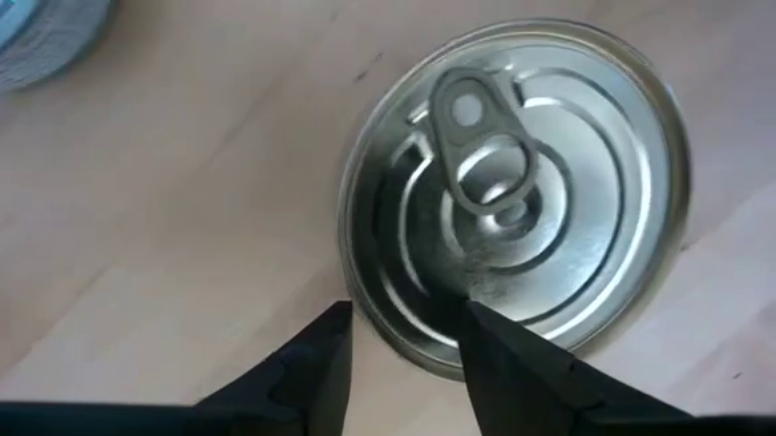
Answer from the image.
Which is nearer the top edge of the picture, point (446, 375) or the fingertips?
the fingertips
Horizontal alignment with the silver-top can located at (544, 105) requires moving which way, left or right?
right
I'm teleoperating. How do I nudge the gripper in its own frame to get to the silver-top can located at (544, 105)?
right by 4.2 cm, up by 5.1 cm and forward by 2.7 cm
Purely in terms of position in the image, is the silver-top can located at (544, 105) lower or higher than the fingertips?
higher
